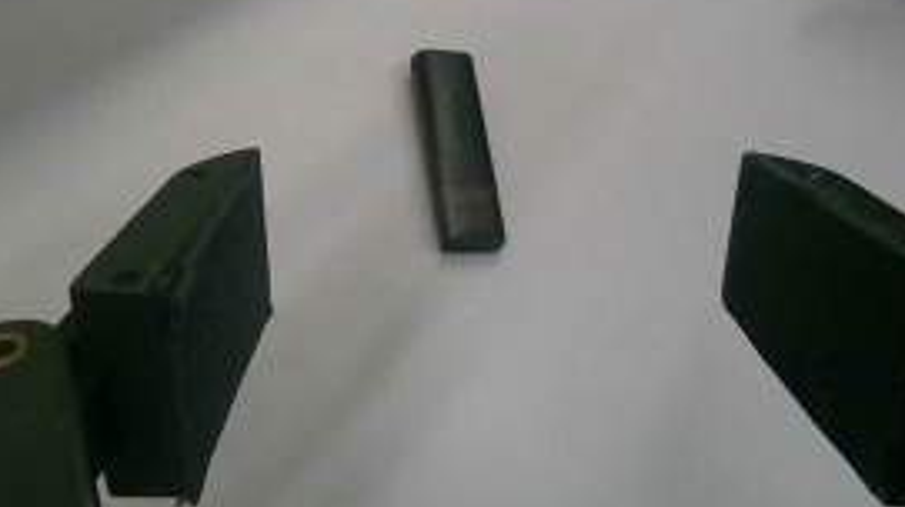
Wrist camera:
[request] Point to the black stick. Not visible? Then just say missing.
[reply] (459, 148)
